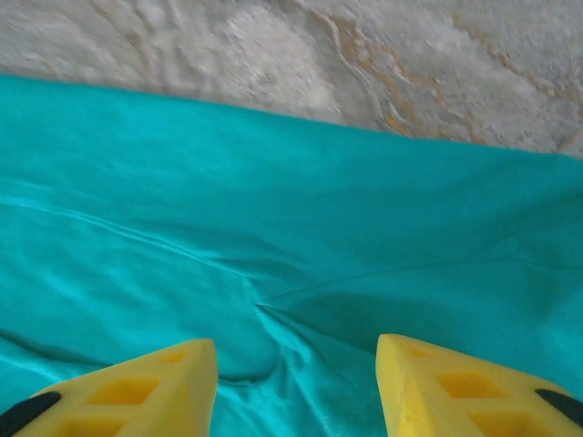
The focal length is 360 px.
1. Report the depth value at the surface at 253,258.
Somewhere near 171 millimeters.
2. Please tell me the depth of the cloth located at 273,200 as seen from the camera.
The cloth located at 273,200 sits about 171 millimeters away.
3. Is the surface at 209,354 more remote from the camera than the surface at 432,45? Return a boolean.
False
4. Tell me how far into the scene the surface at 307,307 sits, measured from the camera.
Depth: 168 millimeters.
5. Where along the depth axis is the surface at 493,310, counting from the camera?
Close to 150 millimeters.
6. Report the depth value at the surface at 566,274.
143 millimeters or so.
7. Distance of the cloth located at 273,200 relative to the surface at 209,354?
Just about 93 millimeters.
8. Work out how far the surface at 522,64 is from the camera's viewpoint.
Roughly 154 millimeters.
